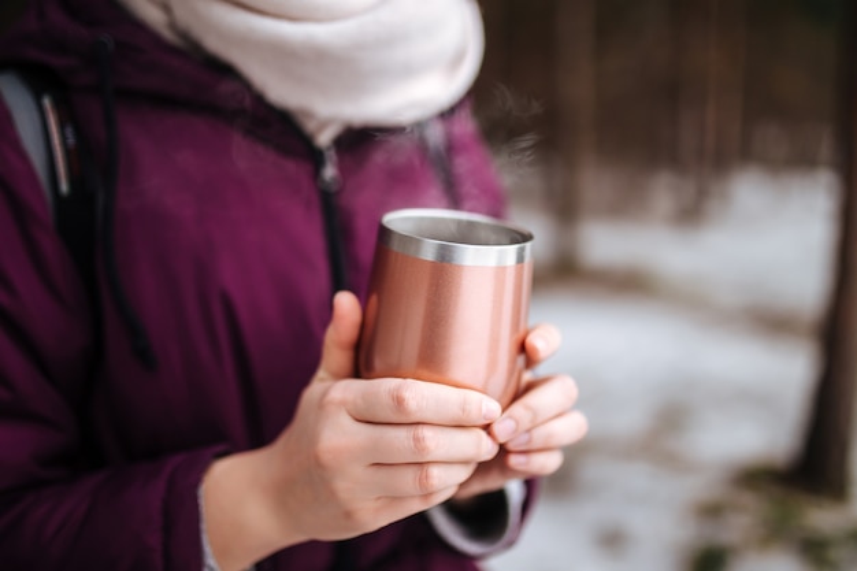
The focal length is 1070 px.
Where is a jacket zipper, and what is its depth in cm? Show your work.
Location: (331, 214)
Edge pixels: (325, 147), (338, 290)
Size in the image = sqrt((338 - 325)**2 + (290 - 147)**2) = 144 px
True size ~ 9.2 cm
Distance = focal length * true size / size in the image = 1070 * 9.2 / 144 = 68.4 cm
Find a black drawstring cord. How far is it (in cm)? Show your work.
Location: (110, 210)
Edge pixels: (99, 37), (148, 369)
Size in the image = sqrt((148 - 99)**2 + (369 - 37)**2) = 336 px
True size ~ 19.3 cm
Distance = focal length * true size / size in the image = 1070 * 19.3 / 336 = 61.5 cm
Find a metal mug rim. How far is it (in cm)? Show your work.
Location: (455, 247)
Edge pixels: (379, 230), (530, 248)
Size in the image = sqrt((530 - 379)**2 + (248 - 230)**2) = 152 px
True size ~ 7.5 cm
Distance = focal length * true size / size in the image = 1070 * 7.5 / 152 = 52.8 cm
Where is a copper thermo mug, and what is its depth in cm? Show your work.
Location: (448, 301)
Edge pixels: (440, 210), (456, 385)
Size in the image = sqrt((456 - 440)**2 + (385 - 210)**2) = 176 px
True size ~ 8.9 cm
Distance = focal length * true size / size in the image = 1070 * 8.9 / 176 = 54.1 cm
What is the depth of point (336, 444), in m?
0.529
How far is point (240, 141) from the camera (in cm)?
65.6
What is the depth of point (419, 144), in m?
0.761
